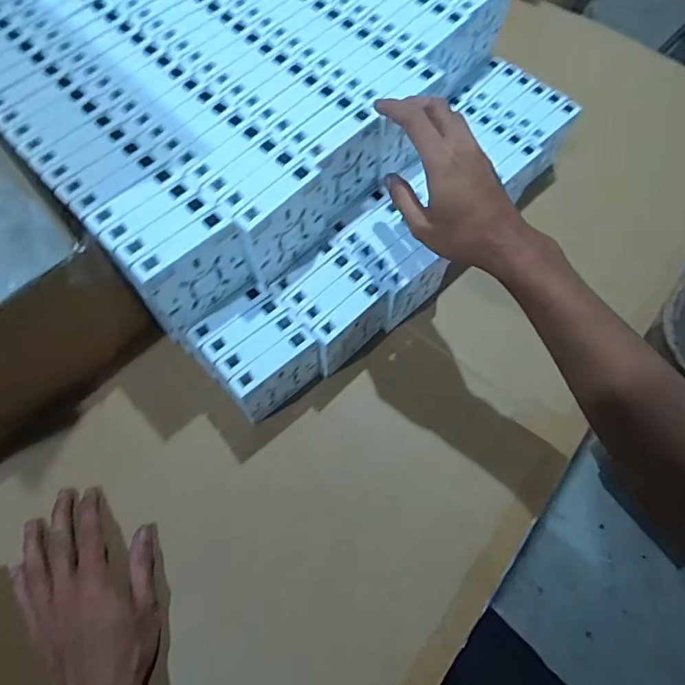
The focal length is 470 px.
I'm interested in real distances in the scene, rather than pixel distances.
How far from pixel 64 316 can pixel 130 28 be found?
0.294 metres

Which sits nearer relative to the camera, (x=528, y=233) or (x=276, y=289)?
(x=528, y=233)

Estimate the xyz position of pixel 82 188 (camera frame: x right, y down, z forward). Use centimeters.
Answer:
(-21.3, -12.6, 38.7)

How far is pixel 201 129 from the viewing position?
420 mm

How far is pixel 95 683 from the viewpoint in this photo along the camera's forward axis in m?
0.349

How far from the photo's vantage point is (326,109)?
435 mm

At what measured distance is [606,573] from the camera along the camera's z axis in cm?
105.1

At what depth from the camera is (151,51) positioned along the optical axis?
18.07 inches

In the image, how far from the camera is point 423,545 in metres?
0.448

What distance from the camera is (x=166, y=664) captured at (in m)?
0.392

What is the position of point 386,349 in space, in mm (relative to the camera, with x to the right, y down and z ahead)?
(49, 8, 516)

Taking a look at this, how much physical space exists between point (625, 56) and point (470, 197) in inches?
24.65

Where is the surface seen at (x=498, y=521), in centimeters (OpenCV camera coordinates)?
(14.5, 16.6, 43.6)

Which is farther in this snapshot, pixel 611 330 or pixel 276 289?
pixel 276 289

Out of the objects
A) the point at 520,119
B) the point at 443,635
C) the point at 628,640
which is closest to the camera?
the point at 443,635

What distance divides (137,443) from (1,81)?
35.8 centimetres

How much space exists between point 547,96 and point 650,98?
1.032ft

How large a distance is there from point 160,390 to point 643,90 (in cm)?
84.3

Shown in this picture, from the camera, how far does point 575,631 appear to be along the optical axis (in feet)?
3.391

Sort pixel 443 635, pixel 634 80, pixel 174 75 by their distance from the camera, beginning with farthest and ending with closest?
pixel 634 80 → pixel 174 75 → pixel 443 635

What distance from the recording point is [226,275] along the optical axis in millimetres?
421

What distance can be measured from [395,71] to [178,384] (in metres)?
0.378
